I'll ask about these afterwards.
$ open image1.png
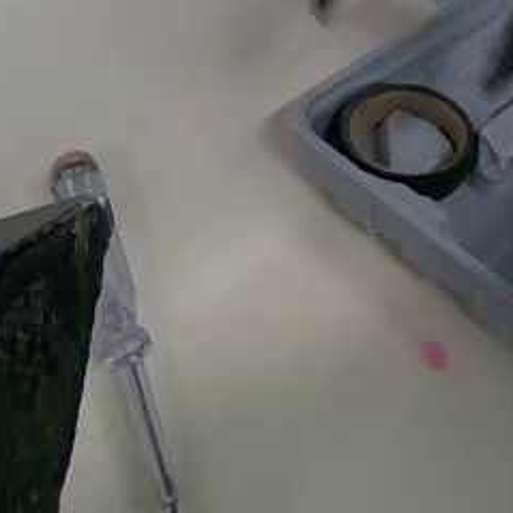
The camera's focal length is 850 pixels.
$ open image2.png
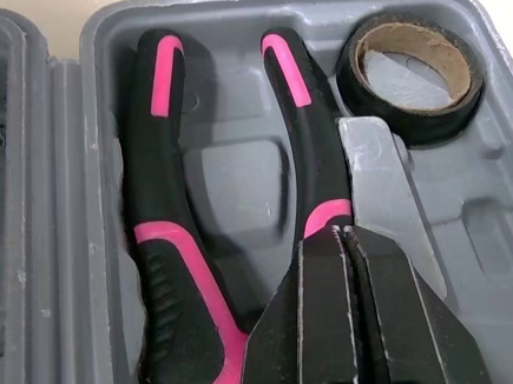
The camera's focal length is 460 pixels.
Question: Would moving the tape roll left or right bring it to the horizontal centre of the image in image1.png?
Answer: left

